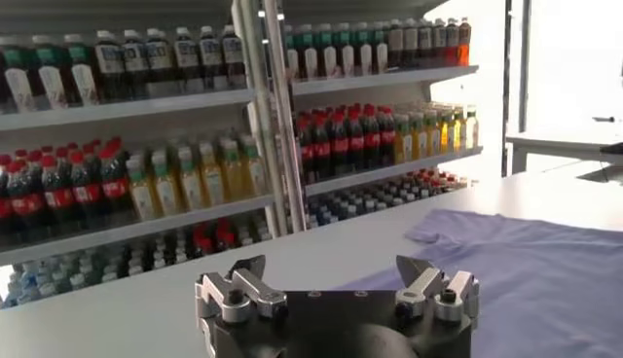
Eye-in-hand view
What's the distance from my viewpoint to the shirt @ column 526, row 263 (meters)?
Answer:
0.425
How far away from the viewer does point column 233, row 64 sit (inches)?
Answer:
40.6
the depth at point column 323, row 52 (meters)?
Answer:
1.128
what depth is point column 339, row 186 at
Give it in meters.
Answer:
1.189
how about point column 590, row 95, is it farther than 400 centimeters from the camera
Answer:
no
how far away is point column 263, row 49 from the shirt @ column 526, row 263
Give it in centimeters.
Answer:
87.1
